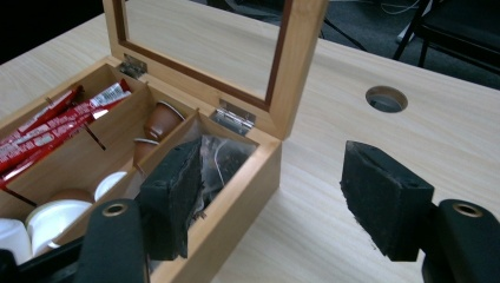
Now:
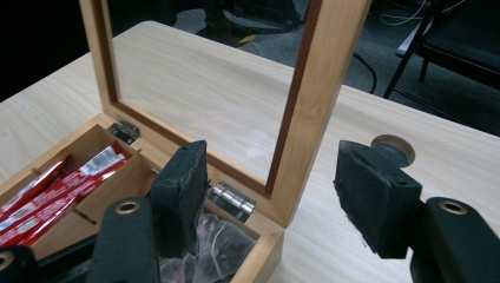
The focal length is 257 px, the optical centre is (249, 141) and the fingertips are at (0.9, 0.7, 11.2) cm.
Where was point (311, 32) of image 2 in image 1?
out of view
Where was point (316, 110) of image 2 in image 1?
[311, 4]
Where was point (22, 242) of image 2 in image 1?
[40, 152]
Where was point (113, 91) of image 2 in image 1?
[122, 31]
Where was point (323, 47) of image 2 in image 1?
out of view
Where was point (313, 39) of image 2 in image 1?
out of view
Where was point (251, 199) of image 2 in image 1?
[251, 115]
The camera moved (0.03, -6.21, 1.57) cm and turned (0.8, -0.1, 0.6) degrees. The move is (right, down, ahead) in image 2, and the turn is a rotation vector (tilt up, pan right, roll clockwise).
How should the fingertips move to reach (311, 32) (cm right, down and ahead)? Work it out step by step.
In image 1: out of view, so can't triangulate
Depth ≈ 11.9 cm
Right of the camera = (x − centre x) × depth ÷ focal length = (311 − 249) × 11.9 ÷ 257 = 2.9 cm
Down from the camera = (y − centre y) × depth ÷ focal length = (32 − 141) × 11.9 ÷ 257 = -5.0 cm
From the fingertips = (right, down, depth) − fingertips = (2.9, -5.0, 11.9) − (0.9, 0.7, 11.2) = (2.0, -5.7, 0.7) cm
Between the fingers? no
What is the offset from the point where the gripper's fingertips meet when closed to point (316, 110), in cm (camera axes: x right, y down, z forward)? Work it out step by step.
In image 1: (311, 4)
Lens distortion: small
Corrected for the turn = (311, 4) rotated by (-0.8, 0.1, -0.6) degrees = (310, 8)
Shift in y = 8 − 110 = -102 px
Pixels from centre = 8 − 141 = -133 px
Depth = (focal length × move down − pixels from centre × move ahead) ÷ shift = (257 × (-6.21) − (-133) × 1.57) ÷ (-102) = (-1595.97 − (-208.81)) ÷ (-102) = -1387.16 ÷ (-102) = 13.6 cm
Right of the camera = (x − centre x) × depth ÷ focal length = (316 − 249) × 13.6 ÷ 257 = 3.5 cm
Down from the camera = (y − centre y) × depth ÷ focal length = (110 − 141) × 13.6 ÷ 257 = -1.6 cm
From the fingertips = (right, down, depth) − fingertips = (3.5, -1.6, 13.6) − (0.9, 0.7, 11.2) = (2.6, -2.3, 2.4) cm
Between the fingers? no
